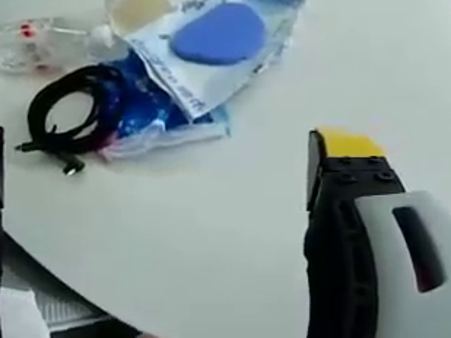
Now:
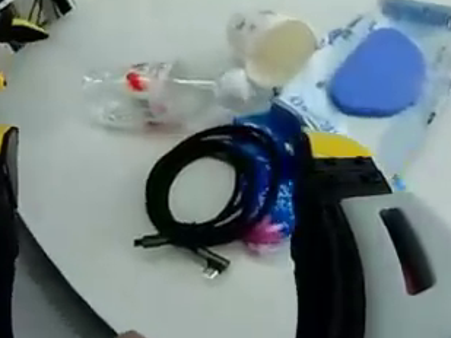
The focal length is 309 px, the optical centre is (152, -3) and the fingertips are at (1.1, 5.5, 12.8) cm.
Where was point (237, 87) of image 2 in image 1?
[103, 38]
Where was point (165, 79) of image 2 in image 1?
[48, 28]
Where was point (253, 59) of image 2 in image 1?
[113, 16]
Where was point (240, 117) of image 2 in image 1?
[104, 61]
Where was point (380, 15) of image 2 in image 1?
out of view
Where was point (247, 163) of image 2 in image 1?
[103, 94]
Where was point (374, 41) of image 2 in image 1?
[222, 11]
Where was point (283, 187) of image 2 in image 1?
[128, 110]
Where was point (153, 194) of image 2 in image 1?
[34, 114]
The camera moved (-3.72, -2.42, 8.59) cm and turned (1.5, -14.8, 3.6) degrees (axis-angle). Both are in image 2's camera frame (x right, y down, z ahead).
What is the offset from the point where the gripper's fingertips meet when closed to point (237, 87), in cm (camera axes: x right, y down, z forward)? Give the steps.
Same point in image 1: (103, 38)
Lens distortion: too large to triangulate
Depth by eye ≈ 24.8 cm
Right of the camera ≈ 7.2 cm
Down from the camera ≈ 7.7 cm
From the fingertips = (right, down, depth) - fingertips = (7.2, 7.7, 24.8) - (1.1, 5.5, 12.8) = (6.1, 2.2, 12.0) cm
If I closed now, would that point be between the fingertips? no
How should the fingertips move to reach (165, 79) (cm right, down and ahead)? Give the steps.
Same point in image 1: (48, 28)
Lens distortion: small
With the camera's turn undone = (48, 28) rotated by (-1.5, 14.8, -3.6) degrees = (133, 38)
Parallax in y = 38 - 79 = -41 px
Pixels from centre = 38 - (-3) = 41 px
Depth = (focal length * move down - pixels from centre * move ahead) / parallax = (309 * (-2.42) - 41 * 8.59) / (-41) = (-747.78 - 352.19) / (-41) = -1099.97 / (-41) = 26.8 cm
Right of the camera ≈ 1.1 cm
Down from the camera ≈ 7.3 cm
From the fingertips = (right, down, depth) - fingertips = (1.1, 7.3, 26.8) - (1.1, 5.5, 12.8) = (0.0, 1.8, 14.0) cm
If I closed now, would that point be between the fingertips? no
